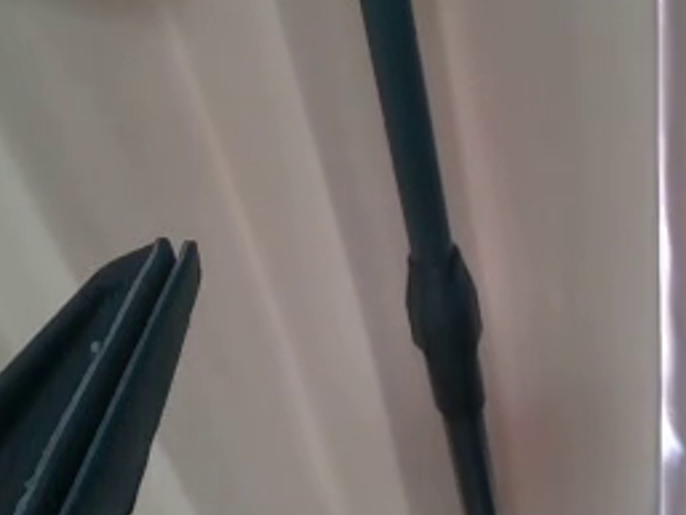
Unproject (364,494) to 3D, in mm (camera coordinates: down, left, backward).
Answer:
(218, -20, -799)

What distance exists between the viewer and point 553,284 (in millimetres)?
664

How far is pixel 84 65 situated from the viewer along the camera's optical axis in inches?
21.35

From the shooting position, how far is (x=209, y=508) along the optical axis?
76.2 centimetres

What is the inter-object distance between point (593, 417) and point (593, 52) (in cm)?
33.7

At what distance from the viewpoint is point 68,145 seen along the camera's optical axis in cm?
55.8

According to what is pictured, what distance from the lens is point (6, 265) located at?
0.632 meters

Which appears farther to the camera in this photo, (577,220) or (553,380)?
(553,380)

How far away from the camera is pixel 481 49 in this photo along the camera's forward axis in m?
0.576

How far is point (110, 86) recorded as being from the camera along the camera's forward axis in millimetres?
557

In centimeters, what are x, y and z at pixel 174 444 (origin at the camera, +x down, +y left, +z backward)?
(14.9, 13.2, -71.3)

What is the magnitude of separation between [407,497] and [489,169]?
30.8 centimetres

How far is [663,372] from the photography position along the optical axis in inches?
26.88

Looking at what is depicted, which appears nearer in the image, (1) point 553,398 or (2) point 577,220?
(2) point 577,220

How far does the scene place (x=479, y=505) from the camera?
0.505m

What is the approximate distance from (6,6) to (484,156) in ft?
1.030

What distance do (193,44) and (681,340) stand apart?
412mm

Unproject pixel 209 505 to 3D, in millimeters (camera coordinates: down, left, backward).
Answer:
(213, 113, -760)

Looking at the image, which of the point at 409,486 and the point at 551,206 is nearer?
the point at 551,206

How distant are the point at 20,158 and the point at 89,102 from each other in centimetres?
5.2
